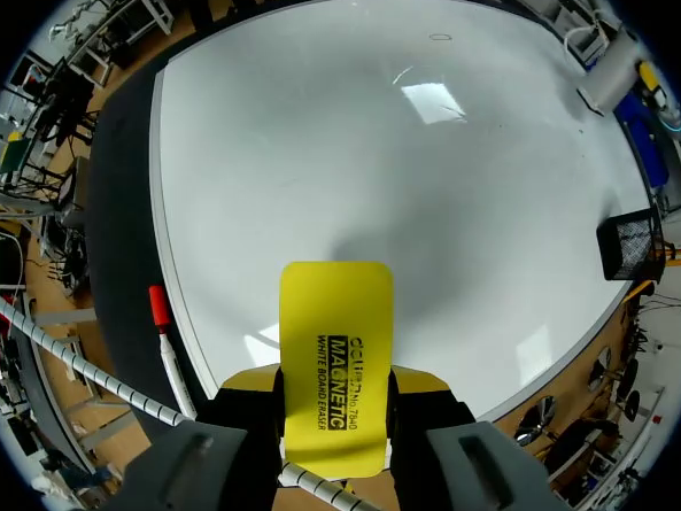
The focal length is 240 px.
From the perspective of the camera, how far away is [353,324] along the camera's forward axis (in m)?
0.093

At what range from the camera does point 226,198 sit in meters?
0.185

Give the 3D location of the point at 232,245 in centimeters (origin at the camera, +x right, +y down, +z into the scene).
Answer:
(-8.7, -0.9, 18.2)

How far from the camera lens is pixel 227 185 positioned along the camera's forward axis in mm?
186

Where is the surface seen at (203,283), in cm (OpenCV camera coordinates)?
(-11.5, 2.2, 18.0)

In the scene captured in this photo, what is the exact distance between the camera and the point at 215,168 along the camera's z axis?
7.43 inches

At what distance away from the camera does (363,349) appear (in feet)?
0.297

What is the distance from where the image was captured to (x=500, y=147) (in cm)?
18.3

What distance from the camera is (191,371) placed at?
0.583 feet

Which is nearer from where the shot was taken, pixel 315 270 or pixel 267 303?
pixel 315 270

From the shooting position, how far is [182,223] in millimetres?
185

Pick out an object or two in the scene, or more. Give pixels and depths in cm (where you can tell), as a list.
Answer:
- marker pen (171, 355): 17.4 cm
- basket (631, 245)
- eraser (335, 320): 9.3 cm
- whiteboard (341, 144): 18.6 cm

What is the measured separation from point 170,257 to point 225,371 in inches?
4.49

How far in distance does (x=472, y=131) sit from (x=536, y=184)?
8.7cm

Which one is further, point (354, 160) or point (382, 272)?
point (354, 160)

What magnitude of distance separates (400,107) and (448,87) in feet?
0.230

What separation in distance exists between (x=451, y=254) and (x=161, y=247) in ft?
0.844

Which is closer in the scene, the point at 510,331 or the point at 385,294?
the point at 385,294
